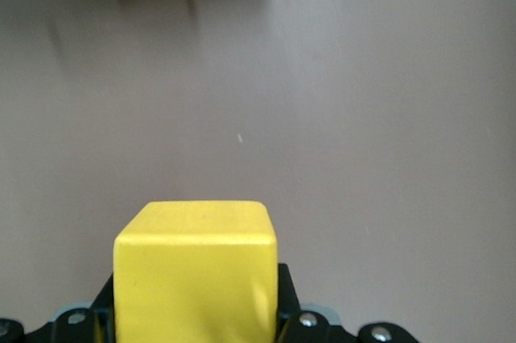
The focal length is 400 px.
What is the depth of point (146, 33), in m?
0.484
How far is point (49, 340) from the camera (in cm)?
10.6
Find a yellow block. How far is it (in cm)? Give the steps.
Location: (195, 262)
Edge pixels: (115, 293), (277, 293)
Apparent size = 277 - 115 = 162 px
True size ≈ 4.9 cm
Depth = focal length · true size / apparent size = 400 · 4.9 / 162 = 12.1 cm
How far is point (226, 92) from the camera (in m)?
0.486
